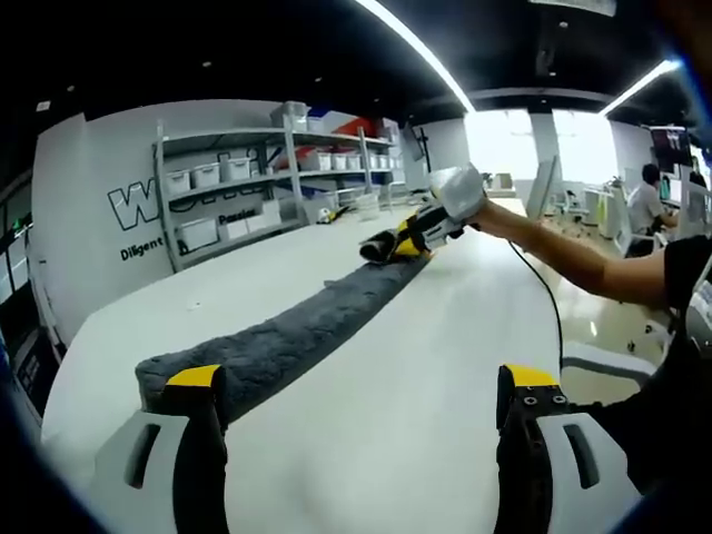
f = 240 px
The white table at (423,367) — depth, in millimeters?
195 mm.
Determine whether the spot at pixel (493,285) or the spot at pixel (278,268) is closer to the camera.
The spot at pixel (493,285).
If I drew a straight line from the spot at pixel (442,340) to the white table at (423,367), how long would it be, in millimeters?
44 mm.
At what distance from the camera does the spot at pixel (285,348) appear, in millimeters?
218 mm.
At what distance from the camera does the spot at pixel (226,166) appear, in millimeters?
1955 mm.
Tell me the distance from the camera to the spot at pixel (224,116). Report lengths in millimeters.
2230 mm.
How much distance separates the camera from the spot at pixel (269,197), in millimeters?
2927 mm.
